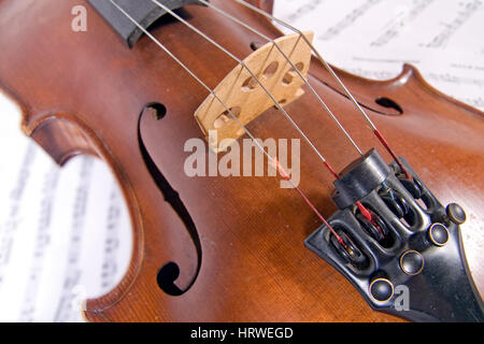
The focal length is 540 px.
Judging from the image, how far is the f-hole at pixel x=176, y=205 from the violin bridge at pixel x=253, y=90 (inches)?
1.7 inches
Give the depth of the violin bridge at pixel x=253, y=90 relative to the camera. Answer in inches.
6.0 inches
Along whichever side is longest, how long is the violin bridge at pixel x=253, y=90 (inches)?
1.7 inches
